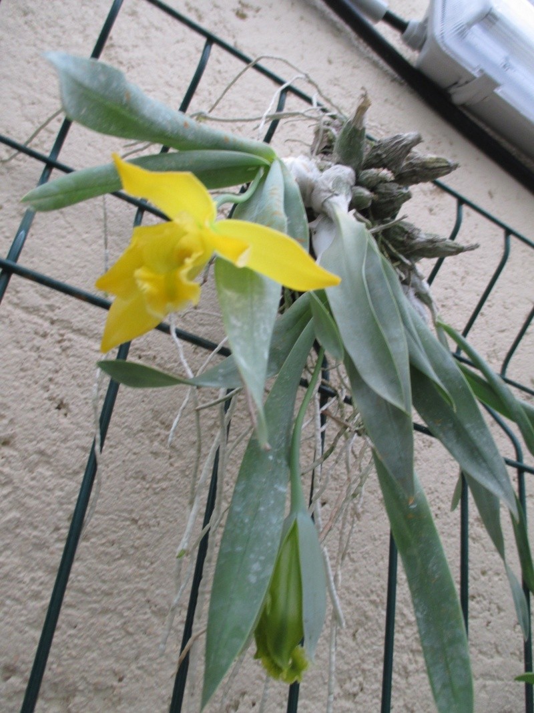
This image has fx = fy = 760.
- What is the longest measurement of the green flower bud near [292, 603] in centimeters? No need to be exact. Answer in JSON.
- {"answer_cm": 7}
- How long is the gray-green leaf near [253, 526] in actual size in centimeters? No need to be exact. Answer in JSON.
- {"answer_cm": 17}
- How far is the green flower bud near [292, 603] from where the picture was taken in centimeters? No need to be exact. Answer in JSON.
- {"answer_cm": 32}
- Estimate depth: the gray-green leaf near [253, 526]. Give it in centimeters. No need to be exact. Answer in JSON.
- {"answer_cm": 32}
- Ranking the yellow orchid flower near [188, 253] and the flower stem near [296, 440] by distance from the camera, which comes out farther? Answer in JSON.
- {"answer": "flower stem"}
